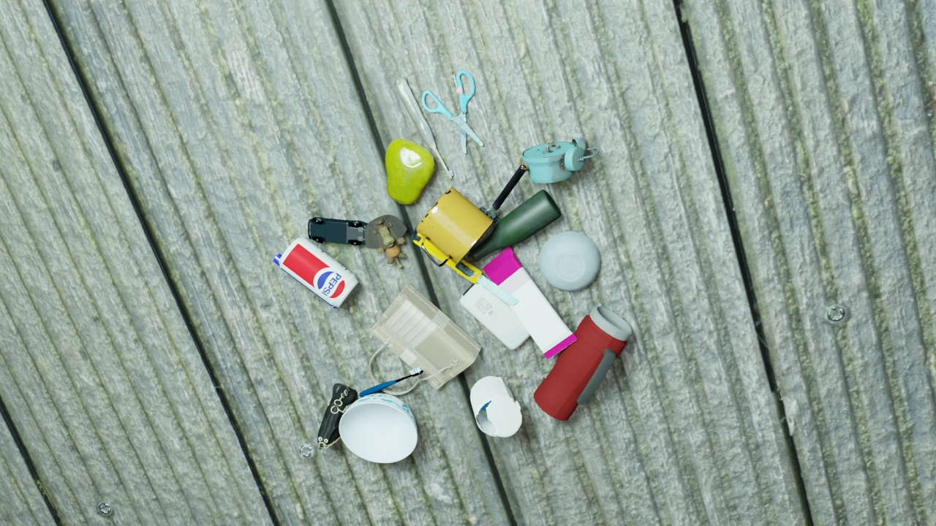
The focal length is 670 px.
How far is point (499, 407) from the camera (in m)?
1.137
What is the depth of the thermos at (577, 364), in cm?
115.2
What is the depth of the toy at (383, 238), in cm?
117.2
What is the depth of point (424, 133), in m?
1.118
